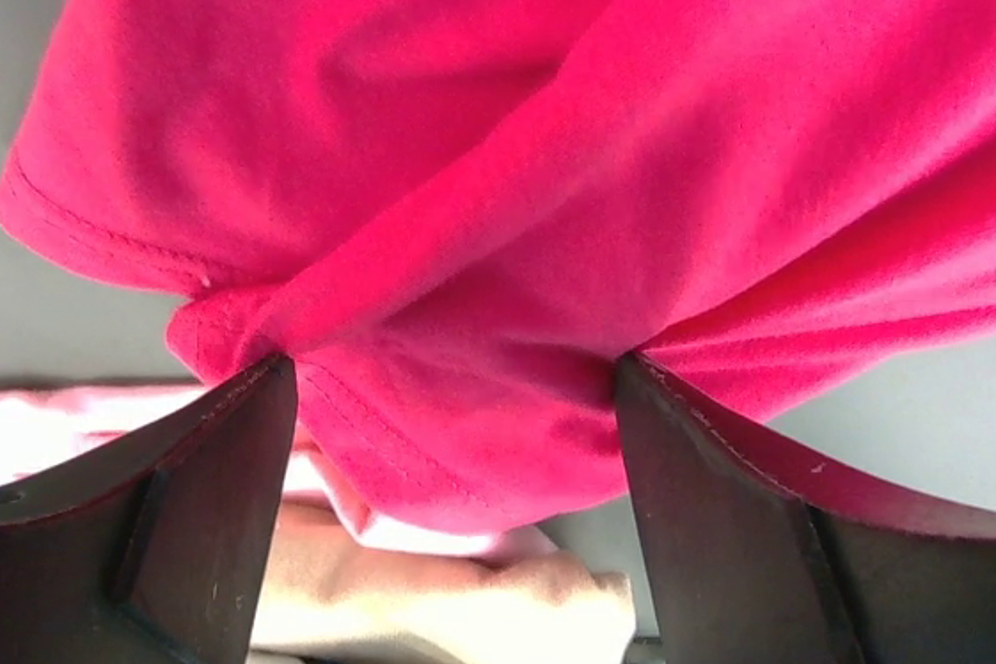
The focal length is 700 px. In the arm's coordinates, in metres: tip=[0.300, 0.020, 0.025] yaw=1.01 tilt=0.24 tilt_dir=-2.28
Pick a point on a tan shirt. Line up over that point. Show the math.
Tan shirt: pixel (457, 618)
Going straight down, the gripper lands at: (452, 370)
Error right in the picture ≈ 0.007 m
Error up in the picture ≈ -0.072 m
Picture right, in the arm's axes = (cos(yaw), sin(yaw)) = (cos(1.01), sin(1.01)) = (0.532, 0.847)
Picture up, in the arm's axes = (-sin(yaw), cos(yaw)) = (-0.847, 0.532)
Move = error right · picture right + error up · picture up = 0.007 · (0.532, 0.847) + (-0.072) · (-0.847, 0.532) = (0.065, -0.032) m
New position = tip + move = (0.300, 0.020) + (0.065, -0.032) = (0.365, -0.012) m
Distance to move = √(0.065² + (-0.032)²) = 0.072 m
Already lined up (within 0.02 m)? 0.072 ≥ 0.02, so no
